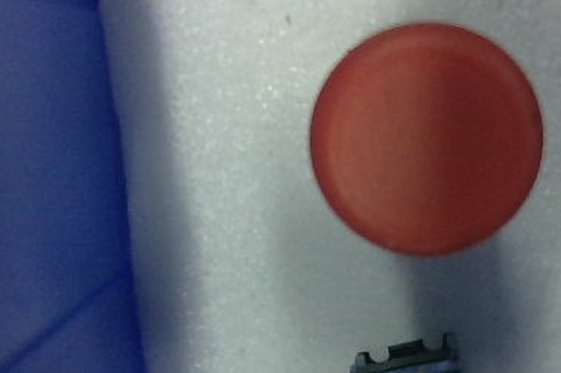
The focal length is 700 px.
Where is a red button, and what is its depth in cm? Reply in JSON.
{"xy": [426, 131], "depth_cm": 11.0}
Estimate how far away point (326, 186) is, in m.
0.115
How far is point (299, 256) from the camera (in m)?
0.197
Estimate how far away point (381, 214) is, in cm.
11.4
